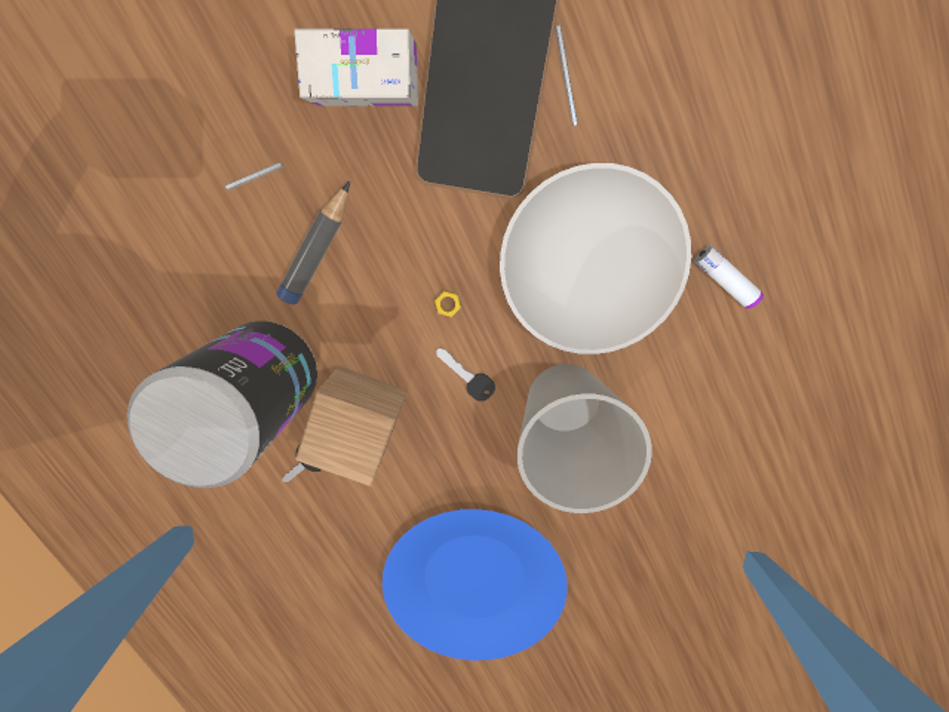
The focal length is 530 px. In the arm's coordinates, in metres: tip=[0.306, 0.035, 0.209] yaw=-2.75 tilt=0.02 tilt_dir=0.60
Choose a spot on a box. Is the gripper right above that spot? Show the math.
Box: pixel (358, 67)
Going straight down, the gripper lands at: (487, 278)
Offset right in the image ≈ -0.079 m
Offset up in the image ≈ 0.123 m
Image right, in the arm's axes = (cos(yaw), sin(yaw)) = (cos(-2.75), sin(-2.75)) = (-0.924, -0.382)
Image up, in the arm's axes = (-sin(yaw), cos(yaw)) = (0.382, -0.924)
Move = offset right × image right + offset up × image up = -0.079 × (-0.924, -0.382) + 0.123 × (0.382, -0.924) = (0.120, -0.083) m
Goal = tip + move = (0.306, 0.035) + (0.120, -0.083) = (0.426, -0.048) m
Length of the move = √(0.120² + (-0.083)²) = 0.146 m
Lined up (within 0.02 m)? 0.146 ≥ 0.02, so no
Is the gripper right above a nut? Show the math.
Nut: pixel (448, 310)
Going straight down, the gripper lands at: (487, 278)
Offset right in the image ≈ -0.027 m
Offset up in the image ≈ -0.023 m
Image right, in the arm's axes = (cos(yaw), sin(yaw)) = (cos(-2.75), sin(-2.75)) = (-0.924, -0.382)
Image up, in the arm's axes = (-sin(yaw), cos(yaw)) = (0.382, -0.924)
Move = offset right × image right + offset up × image up = -0.027 × (-0.924, -0.382) + (-0.023) × (0.382, -0.924) = (0.016, 0.032) m
Goal = tip + move = (0.306, 0.035) + (0.016, 0.032) = (0.322, 0.067) m
Length of the move = √(0.016² + 0.032²) = 0.036 m
Lined up (within 0.02 m)? 0.036 ≥ 0.02, so no
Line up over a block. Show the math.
Block: pixel (350, 424)
Going straight down, the gripper lands at: (487, 278)
Offset right in the image ≈ -0.085 m
Offset up in the image ≈ -0.091 m
Image right, in the arm's axes = (cos(yaw), sin(yaw)) = (cos(-2.75), sin(-2.75)) = (-0.924, -0.382)
Image up, in the arm's axes = (-sin(yaw), cos(yaw)) = (0.382, -0.924)
Move = offset right × image right + offset up × image up = -0.085 × (-0.924, -0.382) + (-0.091) × (0.382, -0.924) = (0.044, 0.117) m
Goal = tip + move = (0.306, 0.035) + (0.044, 0.117) = (0.350, 0.152) m
Length of the move = √(0.044² + 0.117²) = 0.125 m
Lined up to begin with (within 0.02 m)? 0.125 ≥ 0.02, so no
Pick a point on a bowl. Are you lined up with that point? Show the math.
Bowl: pixel (595, 258)
Going straight down, the gripper lands at: (487, 278)
Offset right in the image ≈ 0.072 m
Offset up in the image ≈ 0.017 m
Image right, in the arm's axes = (cos(yaw), sin(yaw)) = (cos(-2.75), sin(-2.75)) = (-0.924, -0.382)
Image up, in the arm's axes = (-sin(yaw), cos(yaw)) = (0.382, -0.924)
Move = offset right × image right + offset up × image up = 0.072 × (-0.924, -0.382) + 0.017 × (0.382, -0.924) = (-0.060, -0.043) m
Goal = tip + move = (0.306, 0.035) + (-0.060, -0.043) = (0.246, -0.008) m
Length of the move = √((-0.060)² + (-0.043)²) = 0.074 m
Lined up (within 0.02 m)? 0.074 ≥ 0.02, so no
